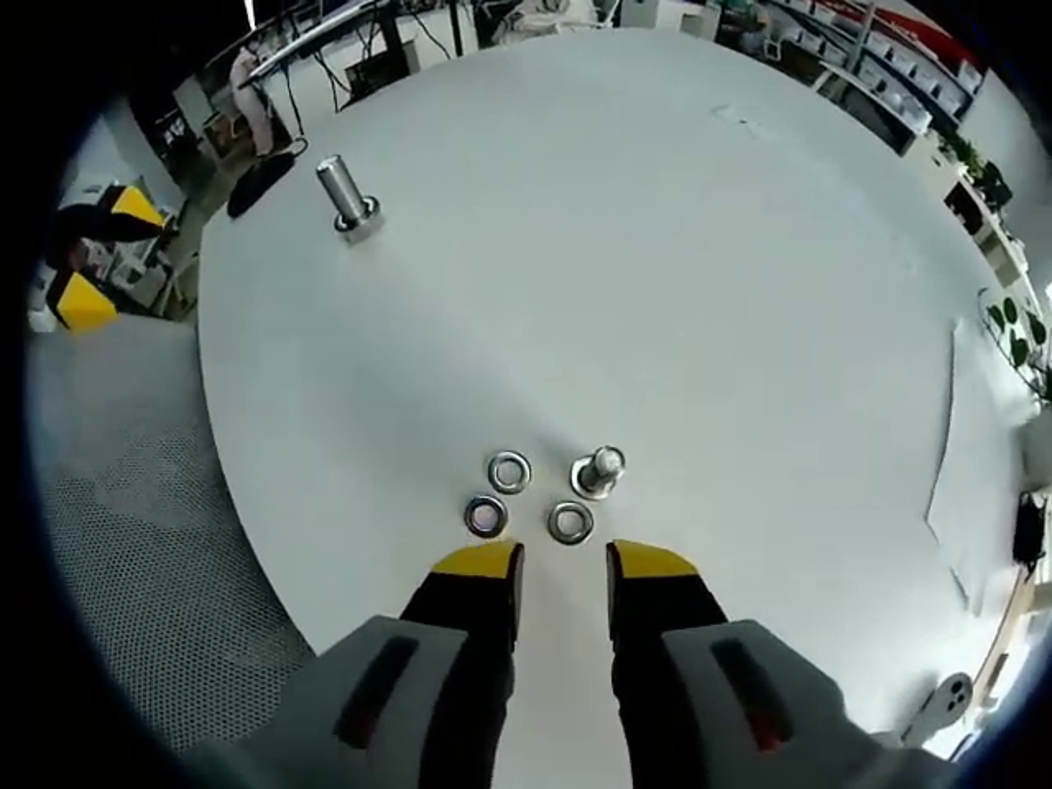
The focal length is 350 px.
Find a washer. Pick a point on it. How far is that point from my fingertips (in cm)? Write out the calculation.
Where the fingertips would meet: pixel (580, 532), depth: about 12.8 cm
Washer: pixel (576, 508), depth: about 14.4 cm
Forward = object depth - fingertip depth = 14.4 - 12.8 = 1.6 cm
Right of the fingertips: about -0.1 cm
Down from the fingertips: about -0.5 cm
Total distance = sqrt(forward^2 + right^2 + down^2) = sqrt(1.6^2 + (-0.1)^2 + (-0.5)^2) = 1.7 cm
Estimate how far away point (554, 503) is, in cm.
14.5
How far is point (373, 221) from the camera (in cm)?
19.9
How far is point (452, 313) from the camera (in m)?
0.179
